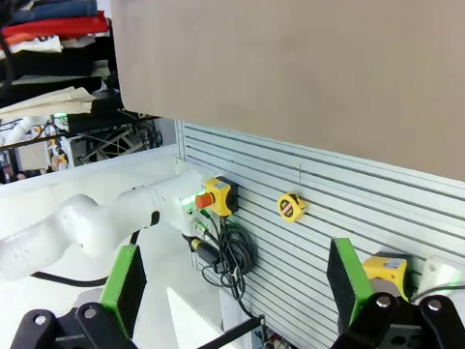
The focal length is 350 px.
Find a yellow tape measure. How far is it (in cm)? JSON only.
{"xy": [291, 207], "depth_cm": 71.3}
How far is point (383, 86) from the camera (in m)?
0.364
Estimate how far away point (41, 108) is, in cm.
164.7
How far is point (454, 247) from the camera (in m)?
0.448
